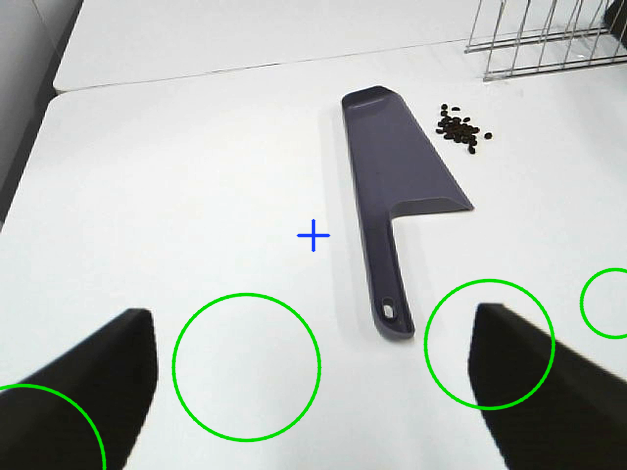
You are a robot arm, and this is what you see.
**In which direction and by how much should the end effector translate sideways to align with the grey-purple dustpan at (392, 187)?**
89 millimetres to the right

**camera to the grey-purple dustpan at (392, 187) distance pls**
504 millimetres

